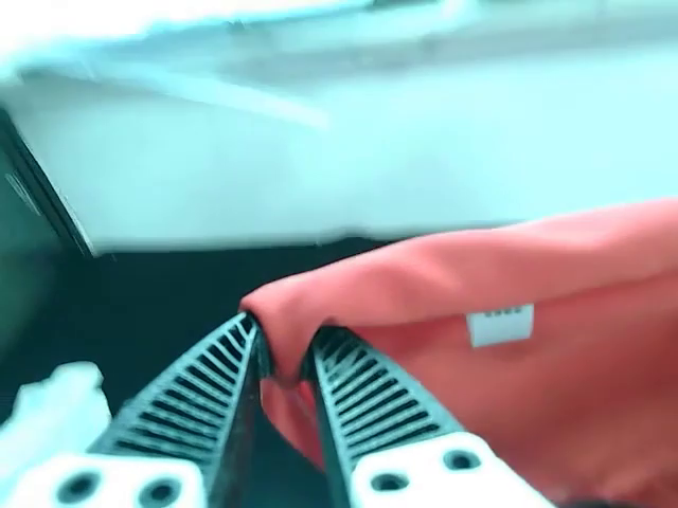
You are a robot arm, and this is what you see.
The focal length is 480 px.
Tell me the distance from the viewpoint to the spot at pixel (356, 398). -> 9.4 cm.
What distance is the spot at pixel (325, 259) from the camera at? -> 62.5 cm.
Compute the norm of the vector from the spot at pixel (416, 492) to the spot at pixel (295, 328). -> 5.7 cm.
